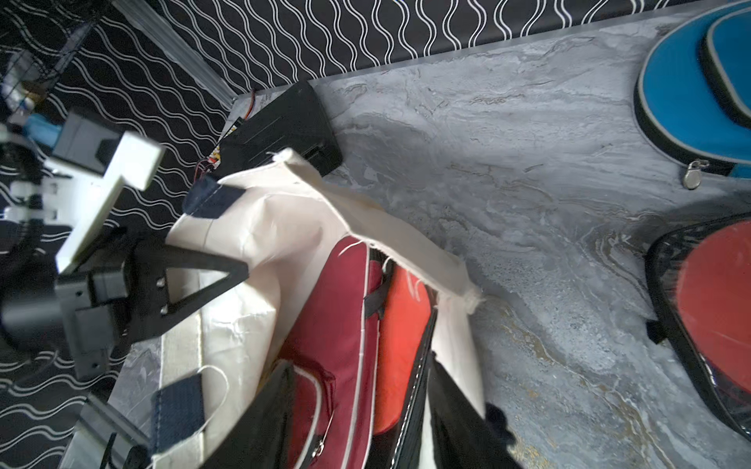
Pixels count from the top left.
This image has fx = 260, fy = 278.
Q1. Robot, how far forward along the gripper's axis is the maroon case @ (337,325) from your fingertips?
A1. 6.0 in

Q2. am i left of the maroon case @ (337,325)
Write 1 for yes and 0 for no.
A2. 0

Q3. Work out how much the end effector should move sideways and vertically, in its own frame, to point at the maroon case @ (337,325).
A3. left: 1.3 in, then down: 5.1 in

